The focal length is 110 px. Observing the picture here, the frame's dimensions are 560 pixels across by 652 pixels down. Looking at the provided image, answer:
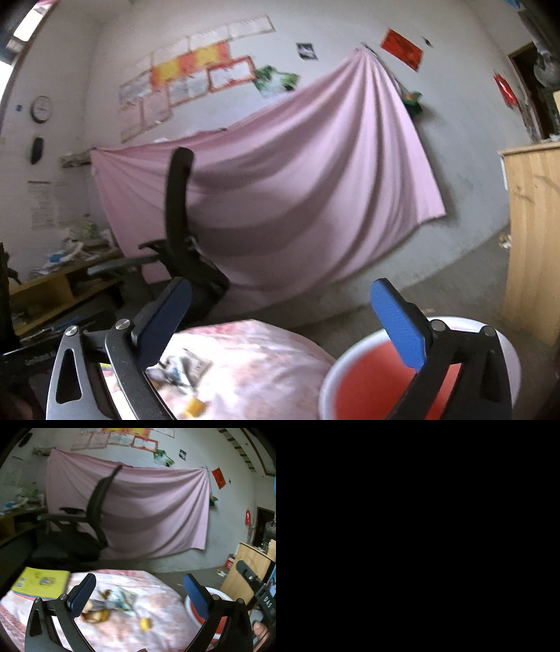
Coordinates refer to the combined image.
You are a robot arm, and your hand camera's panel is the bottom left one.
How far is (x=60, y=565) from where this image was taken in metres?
0.399

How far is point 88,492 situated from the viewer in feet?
2.512

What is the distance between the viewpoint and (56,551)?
0.425 metres

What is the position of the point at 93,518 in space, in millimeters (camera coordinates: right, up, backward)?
(-212, 121, -458)

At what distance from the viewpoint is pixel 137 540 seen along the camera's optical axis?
1053 millimetres

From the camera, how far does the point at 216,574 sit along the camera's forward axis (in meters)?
1.413

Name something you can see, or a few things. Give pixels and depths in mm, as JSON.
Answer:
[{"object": "table", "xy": [164, 631], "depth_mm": 169}]

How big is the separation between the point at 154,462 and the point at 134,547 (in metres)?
0.937

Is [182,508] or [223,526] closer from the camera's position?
[182,508]

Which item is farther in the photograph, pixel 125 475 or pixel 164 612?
pixel 125 475

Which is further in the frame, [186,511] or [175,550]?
[175,550]

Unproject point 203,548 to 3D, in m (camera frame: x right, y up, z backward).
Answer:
(0.845, -0.055, -1.187)

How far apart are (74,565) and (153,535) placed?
2.670 ft

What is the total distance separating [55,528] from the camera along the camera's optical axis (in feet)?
2.390

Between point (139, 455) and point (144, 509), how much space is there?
609 mm

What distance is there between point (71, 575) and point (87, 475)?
2.810 ft

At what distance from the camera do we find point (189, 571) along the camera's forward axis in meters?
1.445

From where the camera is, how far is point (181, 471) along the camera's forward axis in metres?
0.917
